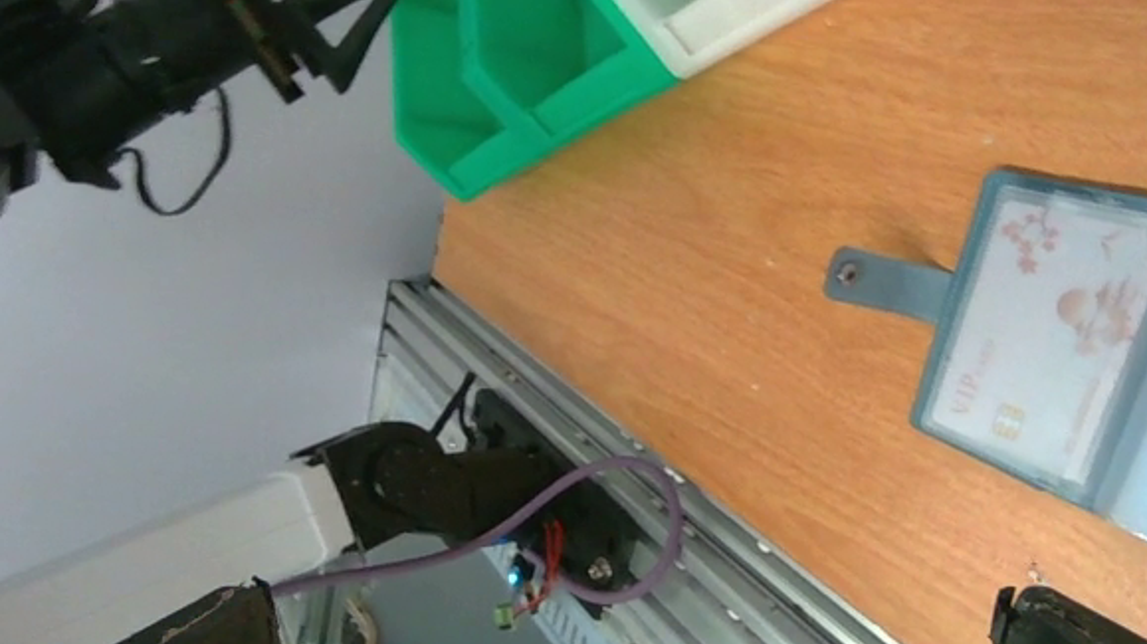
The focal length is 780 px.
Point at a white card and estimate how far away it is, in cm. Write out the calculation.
Location: (1066, 278)
Edges: (995, 457), (1095, 207)
Size in the image = √((1095 − 995)² + (457 − 207)²) = 269 px
Real size ≈ 9.2 cm
Distance from the camera = focal length × real size / size in the image = 780 × 9.2 / 269 = 26.7 cm
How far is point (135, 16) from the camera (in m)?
0.38
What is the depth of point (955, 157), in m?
0.30
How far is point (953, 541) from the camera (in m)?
0.30
